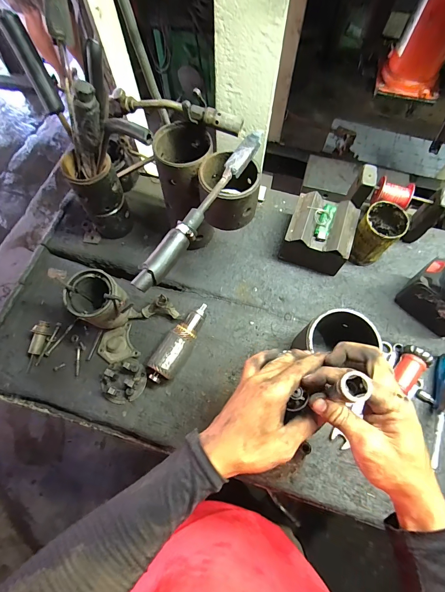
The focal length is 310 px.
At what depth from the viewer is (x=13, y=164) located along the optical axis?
226.8cm

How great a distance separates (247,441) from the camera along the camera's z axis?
0.956 feet

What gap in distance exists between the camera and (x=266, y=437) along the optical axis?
11.51 inches

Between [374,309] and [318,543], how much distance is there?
3.305 feet

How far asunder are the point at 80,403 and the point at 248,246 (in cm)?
44.4

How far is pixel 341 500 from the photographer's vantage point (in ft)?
1.57

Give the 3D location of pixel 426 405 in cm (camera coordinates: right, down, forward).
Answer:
(35.5, 19.1, 53.4)

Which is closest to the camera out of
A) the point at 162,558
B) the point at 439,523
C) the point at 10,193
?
the point at 439,523

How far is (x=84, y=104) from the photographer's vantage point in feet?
1.25

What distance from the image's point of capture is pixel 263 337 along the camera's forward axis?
581mm

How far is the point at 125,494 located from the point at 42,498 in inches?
49.13

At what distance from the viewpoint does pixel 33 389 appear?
55.9 cm

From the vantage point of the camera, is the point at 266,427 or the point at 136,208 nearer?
the point at 266,427

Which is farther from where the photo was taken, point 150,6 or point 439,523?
point 150,6

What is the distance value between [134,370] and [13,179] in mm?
2390

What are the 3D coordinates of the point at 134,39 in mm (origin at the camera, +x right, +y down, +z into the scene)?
(-133, -387, 462)

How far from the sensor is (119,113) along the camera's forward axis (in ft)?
1.69

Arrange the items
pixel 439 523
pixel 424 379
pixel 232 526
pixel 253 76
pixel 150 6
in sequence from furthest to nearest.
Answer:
pixel 150 6
pixel 253 76
pixel 424 379
pixel 232 526
pixel 439 523

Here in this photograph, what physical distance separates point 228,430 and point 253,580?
186 mm

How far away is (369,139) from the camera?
1.35 metres

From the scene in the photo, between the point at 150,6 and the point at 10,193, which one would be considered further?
the point at 10,193

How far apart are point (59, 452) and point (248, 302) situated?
1298 mm

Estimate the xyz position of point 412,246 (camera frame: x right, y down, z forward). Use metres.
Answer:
(0.405, -0.105, 0.656)
